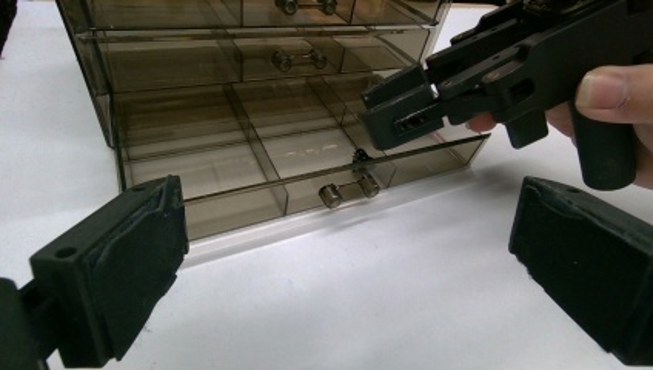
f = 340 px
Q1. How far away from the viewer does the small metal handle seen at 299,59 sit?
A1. That's 214 mm.

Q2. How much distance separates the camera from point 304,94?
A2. Estimated at 279 mm.

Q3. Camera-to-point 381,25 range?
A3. 227 mm from the camera.

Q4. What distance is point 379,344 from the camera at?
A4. Close to 149 mm.

